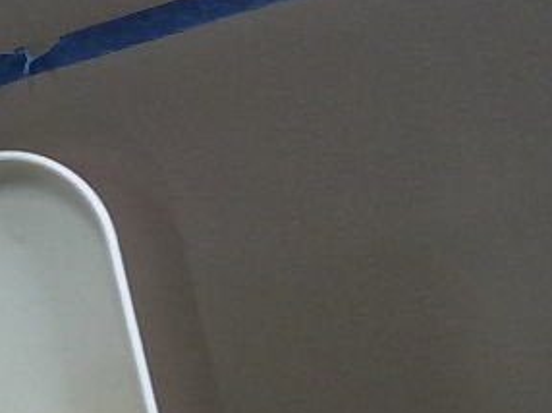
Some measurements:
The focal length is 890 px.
What is the distance between pixel <49, 180> and pixel <195, 356>, measured point to point? (Unit: millimetres) Write numbers in words. -> seventy-three millimetres
the camera and pixel <49, 180> less than 680 millimetres apart? (Y/N) -> Y
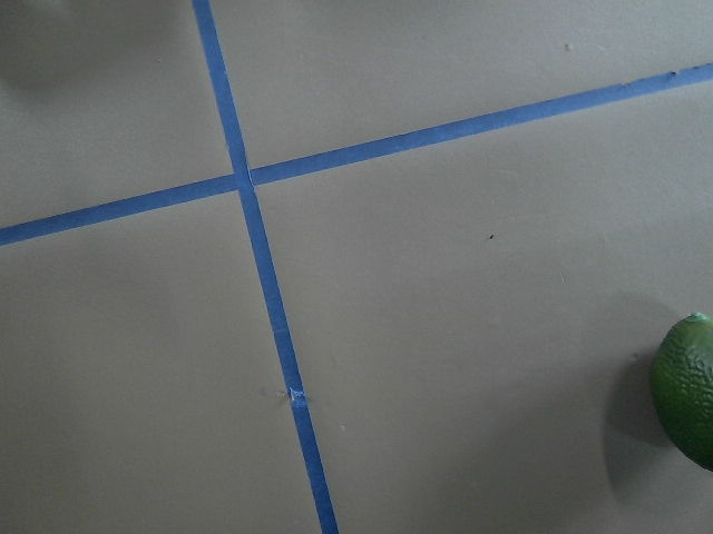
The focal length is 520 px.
What is the distance between pixel <257, 194> and pixel <29, 47>, measured point to point? (Unit: millimetres) Write numbers in words. -> one hundred fifty-eight millimetres
the camera and pixel <462, 394> less than 200 millimetres apart? (Y/N) -> N
